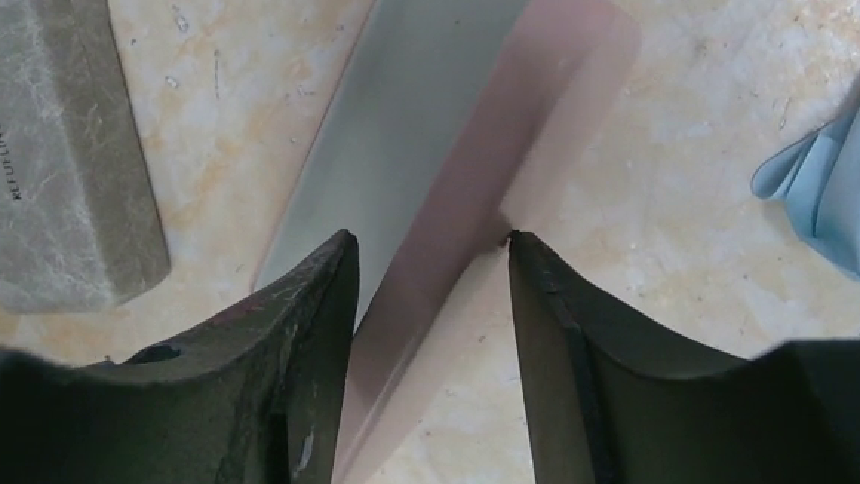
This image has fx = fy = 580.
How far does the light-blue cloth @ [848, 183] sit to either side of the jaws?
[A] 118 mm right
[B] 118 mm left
[A]
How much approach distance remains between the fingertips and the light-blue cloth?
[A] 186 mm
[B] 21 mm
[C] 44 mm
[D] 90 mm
[B]
